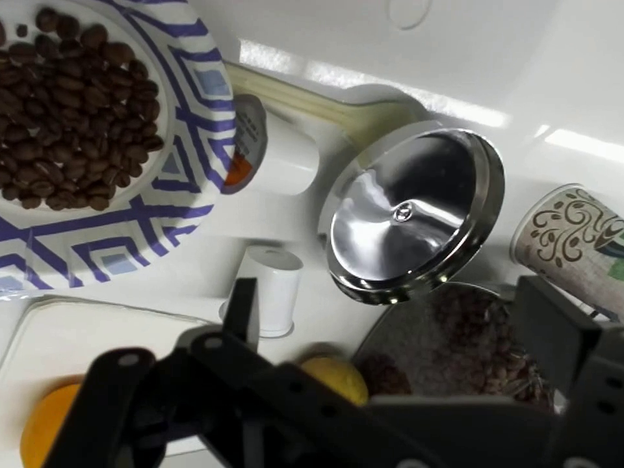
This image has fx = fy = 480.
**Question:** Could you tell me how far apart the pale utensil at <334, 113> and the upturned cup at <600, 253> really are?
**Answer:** roughly 25 cm

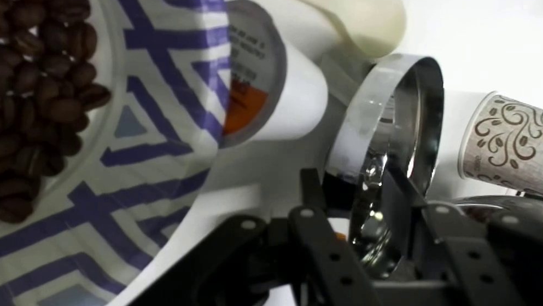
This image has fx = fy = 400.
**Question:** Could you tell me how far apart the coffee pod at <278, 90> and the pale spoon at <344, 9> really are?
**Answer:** roughly 9 cm

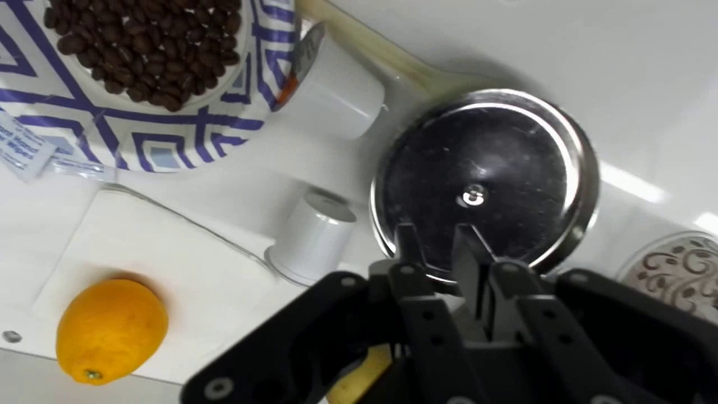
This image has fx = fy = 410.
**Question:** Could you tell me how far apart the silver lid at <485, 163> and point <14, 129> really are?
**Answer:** roughly 26 cm

